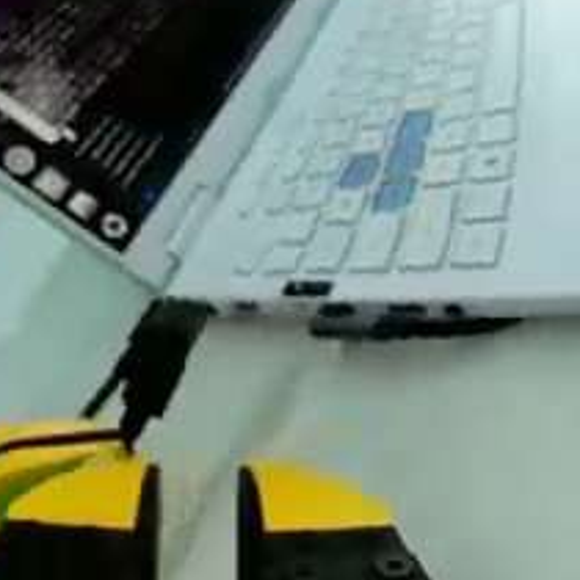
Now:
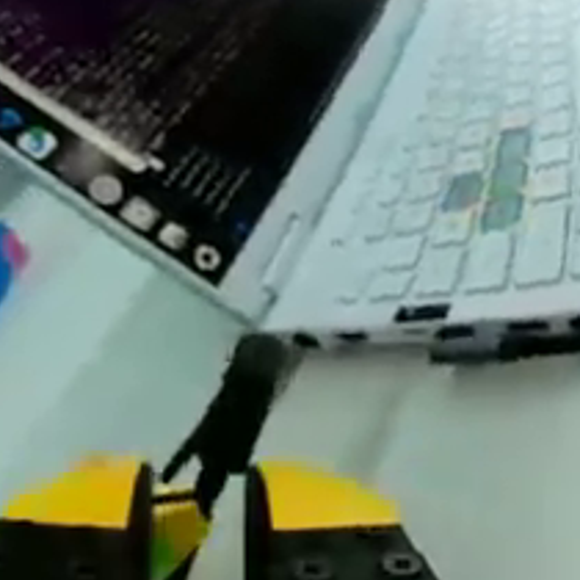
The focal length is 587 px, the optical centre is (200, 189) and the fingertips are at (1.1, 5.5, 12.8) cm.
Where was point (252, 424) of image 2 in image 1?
[167, 381]
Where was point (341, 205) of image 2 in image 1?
[246, 177]
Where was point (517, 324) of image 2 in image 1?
[396, 306]
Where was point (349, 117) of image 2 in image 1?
[260, 91]
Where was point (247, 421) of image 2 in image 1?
[161, 378]
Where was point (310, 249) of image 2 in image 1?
[214, 219]
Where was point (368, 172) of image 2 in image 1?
[276, 145]
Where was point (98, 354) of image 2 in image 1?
[17, 323]
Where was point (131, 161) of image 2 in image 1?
[45, 132]
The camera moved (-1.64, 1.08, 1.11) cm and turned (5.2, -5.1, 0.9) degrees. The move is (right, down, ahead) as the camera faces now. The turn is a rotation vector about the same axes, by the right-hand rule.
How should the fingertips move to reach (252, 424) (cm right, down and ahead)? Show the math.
Match in image 1: (167, 381)
Lens distortion: too large to triangulate
Estimated depth ~ 13.5 cm
Right of the camera ~ 1.3 cm
Down from the camera ~ 5.8 cm
Offset = (right, down, depth) - fingertips = (1.3, 5.8, 13.5) - (1.1, 5.5, 12.8) = (0.2, 0.3, 0.7) cm
If I closed now, would that point be between the fingertips? maybe
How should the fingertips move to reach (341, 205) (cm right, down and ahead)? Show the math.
Match in image 1: (246, 177)
Lens distortion: small
With the camera's turn undone = (246, 177) rotated by (-5.2, 5.1, -0.9) degrees = (300, 229)
Disparity in x = 300 - 341 = -41 px
Pixels from centre = 300 - 200 = 100 px
Depth = (focal length * move right - pixels from centre * move ahead) / disparity = (587 * (-1.64) - 100 * 1.11) / (-41) = (-962.68 - 111) / (-41) = -1073.68 / (-41) = 26.2 cm
Right of the camera ~ 6.4 cm
Down from the camera ~ 0.8 cm
Offset = (right, down, depth) - fingertips = (6.4, 0.8, 26.2) - (1.1, 5.5, 12.8) = (5.3, -4.7, 13.4) cm
If I closed now, would that point be between the fingertips? no
